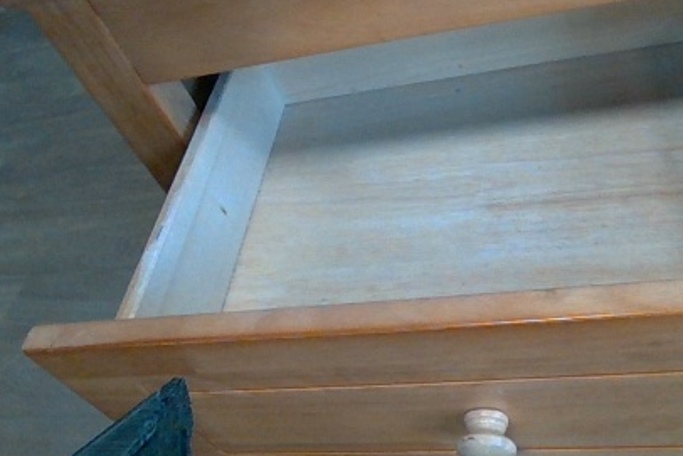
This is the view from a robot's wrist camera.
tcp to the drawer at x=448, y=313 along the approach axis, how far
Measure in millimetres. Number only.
119
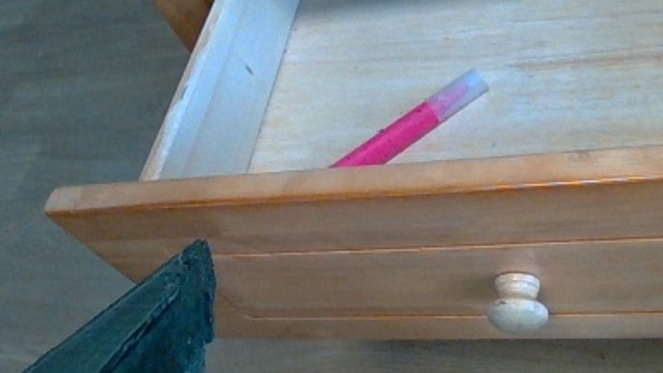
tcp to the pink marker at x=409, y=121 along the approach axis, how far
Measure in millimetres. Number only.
260
